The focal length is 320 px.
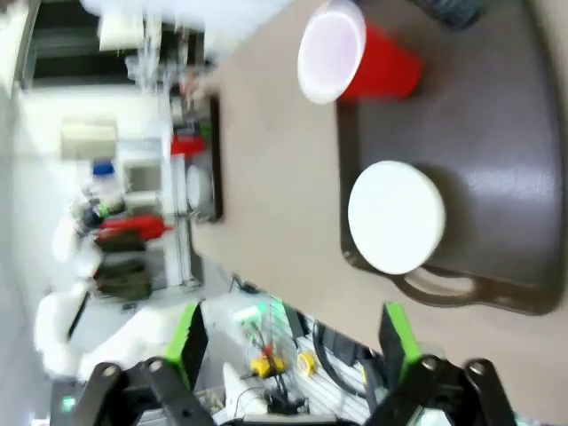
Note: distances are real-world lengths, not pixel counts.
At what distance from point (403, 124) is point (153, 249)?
423.5cm

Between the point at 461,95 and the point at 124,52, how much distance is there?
4.104 metres

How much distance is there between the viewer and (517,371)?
24.1cm

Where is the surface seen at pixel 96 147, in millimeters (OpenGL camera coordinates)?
(-2298, 866, -3324)

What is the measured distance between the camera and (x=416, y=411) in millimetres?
73

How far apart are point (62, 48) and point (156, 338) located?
373.0cm

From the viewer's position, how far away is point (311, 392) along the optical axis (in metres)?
0.834

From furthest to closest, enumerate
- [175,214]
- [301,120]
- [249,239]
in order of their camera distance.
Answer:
[175,214] → [249,239] → [301,120]

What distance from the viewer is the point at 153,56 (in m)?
2.325

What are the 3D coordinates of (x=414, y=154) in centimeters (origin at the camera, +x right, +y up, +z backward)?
(14.2, 7.3, -33.8)

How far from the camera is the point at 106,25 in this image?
1.760m

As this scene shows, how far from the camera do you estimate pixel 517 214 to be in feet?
0.795

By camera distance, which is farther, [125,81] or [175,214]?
[175,214]

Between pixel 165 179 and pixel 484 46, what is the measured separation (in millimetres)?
4083

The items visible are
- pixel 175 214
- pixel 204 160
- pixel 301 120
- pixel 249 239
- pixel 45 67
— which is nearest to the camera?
pixel 301 120

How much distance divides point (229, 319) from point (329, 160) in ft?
2.361

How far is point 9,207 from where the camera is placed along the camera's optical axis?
282.9 centimetres

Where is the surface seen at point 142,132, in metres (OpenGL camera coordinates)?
(-1.791, 1.074, -3.587)

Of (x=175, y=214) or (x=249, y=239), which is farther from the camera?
(x=175, y=214)

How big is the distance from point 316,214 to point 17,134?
404.4cm

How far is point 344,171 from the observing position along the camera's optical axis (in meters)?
0.412

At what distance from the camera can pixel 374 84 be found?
0.282 metres
